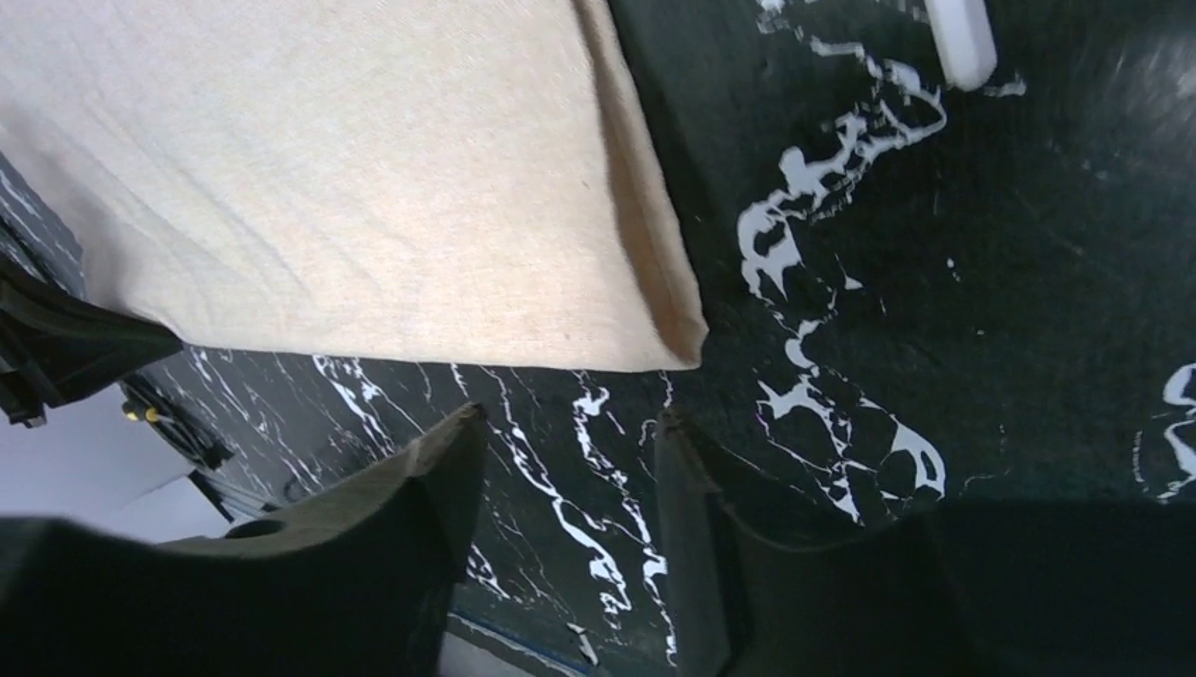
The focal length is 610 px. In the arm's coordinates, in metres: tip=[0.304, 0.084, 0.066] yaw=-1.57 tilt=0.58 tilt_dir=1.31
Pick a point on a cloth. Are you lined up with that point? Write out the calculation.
Cloth: at (346, 177)
Where the gripper would land: (661, 309)
Offset right in the picture: about -0.136 m
Offset up in the picture: about 0.005 m
Picture right, in the arm's axes = (cos(yaw), sin(yaw)) = (cos(-1.57), sin(-1.57)) = (0.001, -1.000)
Picture up, in the arm's axes = (-sin(yaw), cos(yaw)) = (1.000, 0.001)
Move = offset right * picture right + offset up * picture up = -0.136 * (0.001, -1.000) + 0.005 * (1.000, 0.001) = (0.005, 0.136) m
Goal = tip + move = (0.304, 0.084) + (0.005, 0.136) = (0.309, 0.220) m
Distance to move = sqrt(0.005^2 + 0.136^2) = 0.136 m
Lined up (within 0.02 m)? 0.136 >= 0.02, so no
